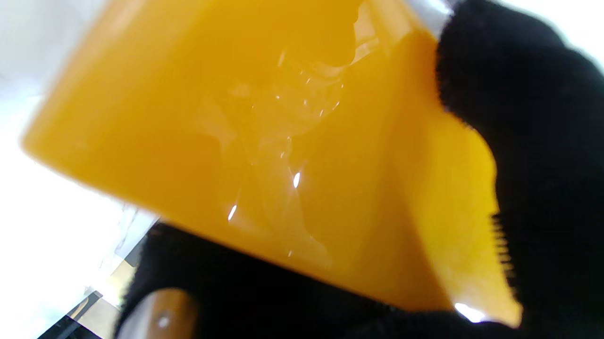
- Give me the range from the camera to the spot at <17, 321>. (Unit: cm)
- 35.5 cm
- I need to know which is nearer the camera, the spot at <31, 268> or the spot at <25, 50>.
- The spot at <25, 50>
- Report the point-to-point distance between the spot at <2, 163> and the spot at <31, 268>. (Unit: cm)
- 20.7 cm
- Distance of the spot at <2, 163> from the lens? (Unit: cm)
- 14.0 cm
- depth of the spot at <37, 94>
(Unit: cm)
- 12.7 cm
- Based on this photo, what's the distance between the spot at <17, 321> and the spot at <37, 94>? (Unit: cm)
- 43.4 cm
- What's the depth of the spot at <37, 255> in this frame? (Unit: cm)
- 25.7 cm
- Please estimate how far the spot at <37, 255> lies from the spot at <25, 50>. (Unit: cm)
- 25.3 cm
